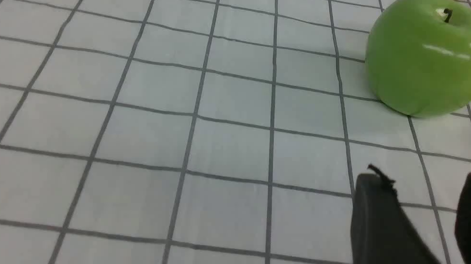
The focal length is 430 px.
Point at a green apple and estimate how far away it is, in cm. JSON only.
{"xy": [431, 47], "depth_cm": 25.9}
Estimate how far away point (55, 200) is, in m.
0.211
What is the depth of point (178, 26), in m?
0.318
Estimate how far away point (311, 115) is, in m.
0.283
